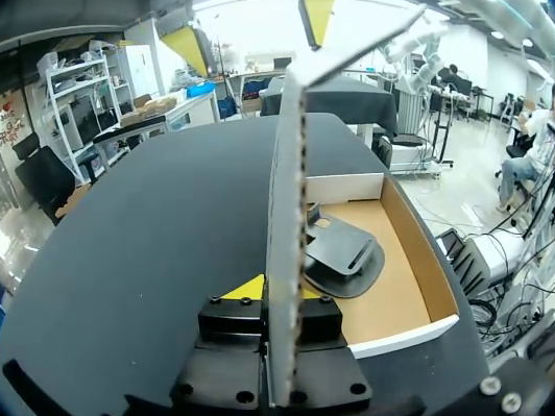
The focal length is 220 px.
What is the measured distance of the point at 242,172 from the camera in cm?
38.6

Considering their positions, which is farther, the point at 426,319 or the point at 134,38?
the point at 134,38

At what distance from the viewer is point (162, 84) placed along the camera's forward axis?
339.3 cm

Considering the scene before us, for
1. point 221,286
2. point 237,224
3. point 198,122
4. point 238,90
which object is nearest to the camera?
point 221,286

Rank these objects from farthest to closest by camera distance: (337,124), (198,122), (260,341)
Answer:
(198,122)
(337,124)
(260,341)

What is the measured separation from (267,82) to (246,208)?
4244 millimetres

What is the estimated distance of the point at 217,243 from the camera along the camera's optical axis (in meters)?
0.255

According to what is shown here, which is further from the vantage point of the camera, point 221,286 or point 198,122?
point 198,122

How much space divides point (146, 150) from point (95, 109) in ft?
9.333

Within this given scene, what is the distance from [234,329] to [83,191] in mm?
1769

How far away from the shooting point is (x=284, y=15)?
3069 millimetres

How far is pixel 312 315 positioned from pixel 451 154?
2.832m

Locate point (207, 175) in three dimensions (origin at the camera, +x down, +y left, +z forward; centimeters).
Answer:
(-6.0, 13.1, 39.2)

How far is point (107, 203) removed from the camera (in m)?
0.357

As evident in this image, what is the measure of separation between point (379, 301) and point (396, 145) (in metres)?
1.629

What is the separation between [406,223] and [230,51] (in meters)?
4.804

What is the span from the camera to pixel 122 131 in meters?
1.150

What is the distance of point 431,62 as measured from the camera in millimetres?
1014

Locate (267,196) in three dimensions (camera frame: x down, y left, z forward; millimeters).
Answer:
(-17, 14, 320)

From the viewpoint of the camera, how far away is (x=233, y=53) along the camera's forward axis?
143.03 inches

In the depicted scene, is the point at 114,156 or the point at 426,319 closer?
the point at 426,319

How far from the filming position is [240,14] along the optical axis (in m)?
3.056

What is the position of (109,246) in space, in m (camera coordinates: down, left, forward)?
(0.062, 0.256, 0.259)
